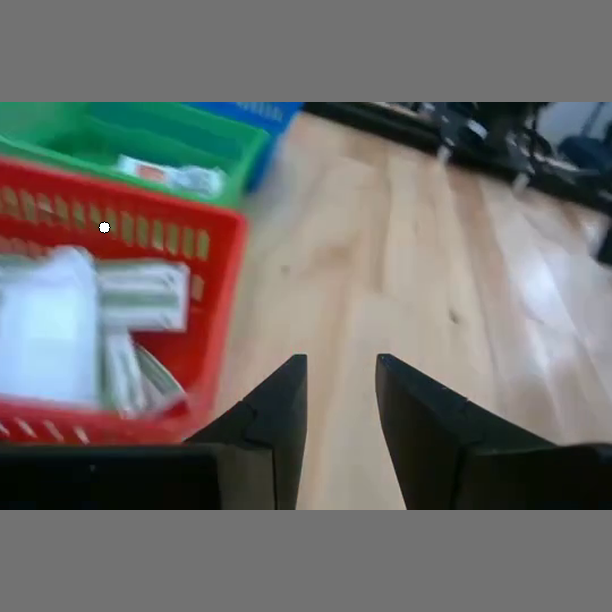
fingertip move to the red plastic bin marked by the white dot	10.5cm left; 3.3cm up; 7.4cm forward
